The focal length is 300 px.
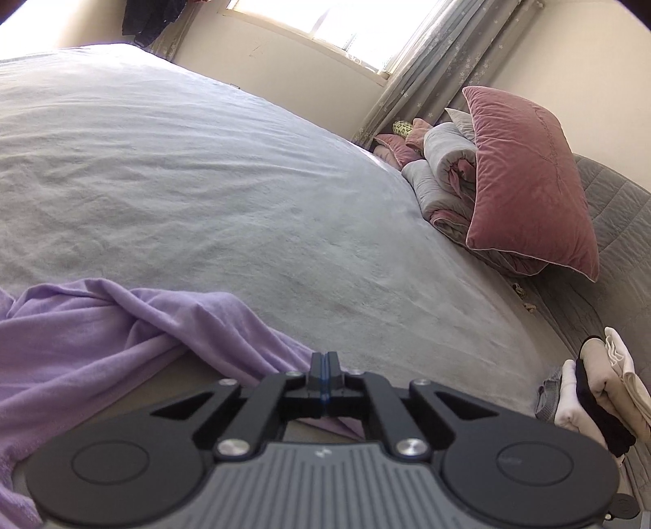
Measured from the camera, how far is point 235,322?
17.5cm

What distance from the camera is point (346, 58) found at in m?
1.778

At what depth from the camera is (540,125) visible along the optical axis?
2.091ft

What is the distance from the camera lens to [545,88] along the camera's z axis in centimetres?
121.1

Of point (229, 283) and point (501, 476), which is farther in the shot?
point (229, 283)

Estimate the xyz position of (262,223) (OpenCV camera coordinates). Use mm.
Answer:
(-67, -70, 328)

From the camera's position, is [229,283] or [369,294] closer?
[229,283]

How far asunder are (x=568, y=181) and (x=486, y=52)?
1.962 meters

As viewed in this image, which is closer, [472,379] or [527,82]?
[472,379]

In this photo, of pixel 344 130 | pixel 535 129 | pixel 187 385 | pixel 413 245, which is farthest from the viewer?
pixel 344 130

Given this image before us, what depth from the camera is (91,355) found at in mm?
120

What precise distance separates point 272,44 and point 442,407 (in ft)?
8.056

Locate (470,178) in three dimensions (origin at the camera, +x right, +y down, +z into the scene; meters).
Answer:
(0.415, -0.305, 0.746)

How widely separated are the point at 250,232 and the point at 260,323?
5.47 inches

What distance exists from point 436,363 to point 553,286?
837 mm

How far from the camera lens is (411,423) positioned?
70mm

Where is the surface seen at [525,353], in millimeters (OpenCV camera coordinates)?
(382, 125, 471)

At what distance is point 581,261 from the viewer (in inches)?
22.38

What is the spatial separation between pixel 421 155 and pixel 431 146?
0.570m

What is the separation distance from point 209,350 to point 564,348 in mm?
901

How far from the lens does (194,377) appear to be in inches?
6.23

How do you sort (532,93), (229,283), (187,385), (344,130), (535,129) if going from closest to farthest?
(187,385)
(229,283)
(535,129)
(532,93)
(344,130)

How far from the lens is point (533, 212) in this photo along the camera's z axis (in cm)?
59.2
